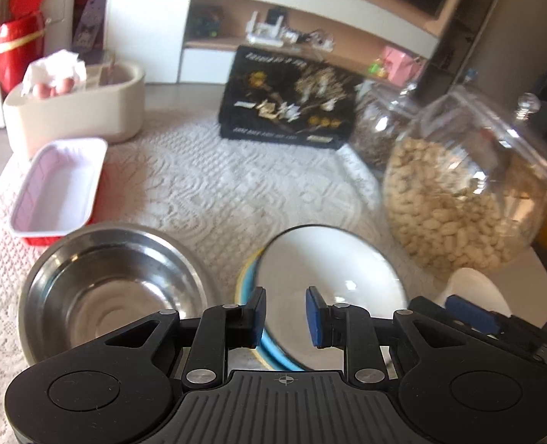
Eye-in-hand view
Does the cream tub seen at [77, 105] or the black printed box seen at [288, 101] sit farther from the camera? Probably the black printed box.
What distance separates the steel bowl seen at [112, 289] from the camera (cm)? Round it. Around 25 cm.
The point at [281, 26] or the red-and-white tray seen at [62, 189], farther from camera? The point at [281, 26].
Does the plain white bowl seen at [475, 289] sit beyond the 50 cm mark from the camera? no
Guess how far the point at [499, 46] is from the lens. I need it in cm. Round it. It's roughly 167 cm from the lens.
